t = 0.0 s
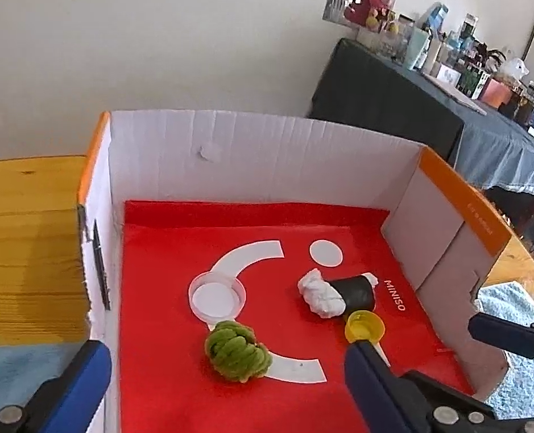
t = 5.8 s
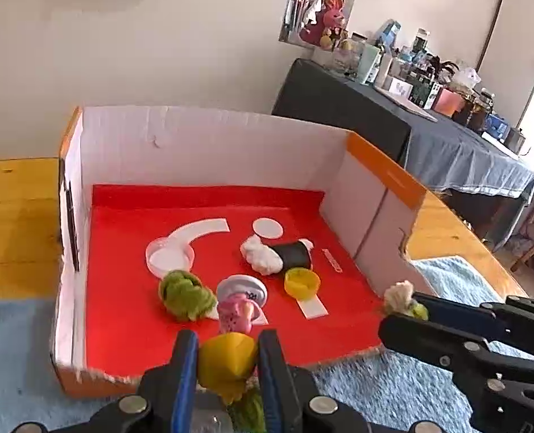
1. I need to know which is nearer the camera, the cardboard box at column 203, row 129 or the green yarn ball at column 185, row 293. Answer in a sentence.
The green yarn ball is closest.
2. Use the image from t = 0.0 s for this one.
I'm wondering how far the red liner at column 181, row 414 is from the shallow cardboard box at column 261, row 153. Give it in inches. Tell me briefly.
Looks like 8.0 inches.
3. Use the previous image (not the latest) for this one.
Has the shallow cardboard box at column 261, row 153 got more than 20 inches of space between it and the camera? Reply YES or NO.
NO
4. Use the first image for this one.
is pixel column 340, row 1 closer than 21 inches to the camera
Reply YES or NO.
NO
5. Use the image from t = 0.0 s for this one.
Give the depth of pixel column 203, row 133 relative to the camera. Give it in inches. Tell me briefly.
10.1 inches or so.
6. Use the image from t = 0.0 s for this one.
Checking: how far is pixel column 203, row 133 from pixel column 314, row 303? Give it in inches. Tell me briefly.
roughly 6.0 inches
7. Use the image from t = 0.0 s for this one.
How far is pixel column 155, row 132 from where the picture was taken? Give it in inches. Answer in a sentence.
The camera is 9.6 inches from pixel column 155, row 132.
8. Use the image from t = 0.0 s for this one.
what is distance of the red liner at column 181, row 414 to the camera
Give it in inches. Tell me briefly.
About 7.0 inches from the camera.
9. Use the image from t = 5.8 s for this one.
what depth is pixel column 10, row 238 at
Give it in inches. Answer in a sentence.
The depth is 10.5 inches.
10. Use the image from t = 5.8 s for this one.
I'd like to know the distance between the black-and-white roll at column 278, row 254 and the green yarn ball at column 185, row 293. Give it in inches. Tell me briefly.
Approximately 4.0 inches.
